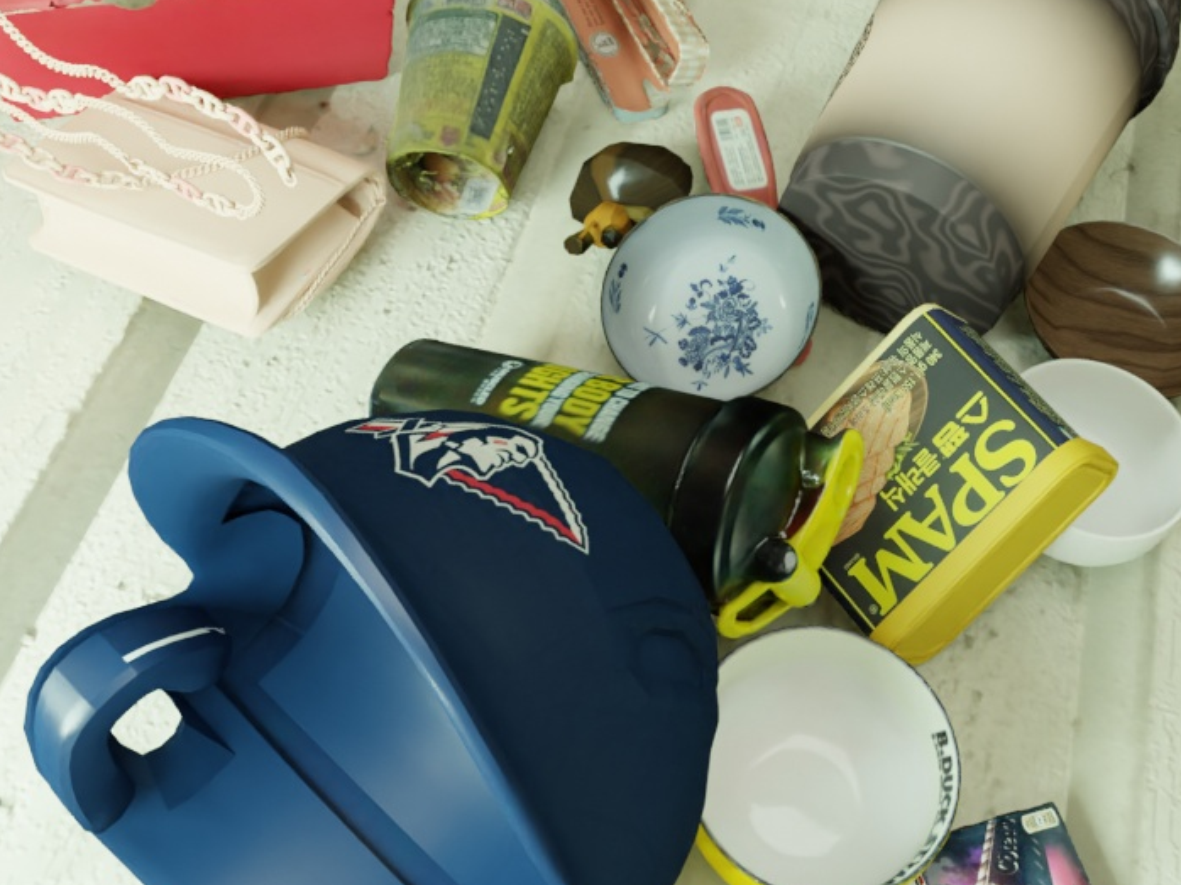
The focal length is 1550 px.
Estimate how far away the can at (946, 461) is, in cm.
71.9
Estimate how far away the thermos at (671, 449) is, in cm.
69.6
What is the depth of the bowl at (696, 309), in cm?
80.4
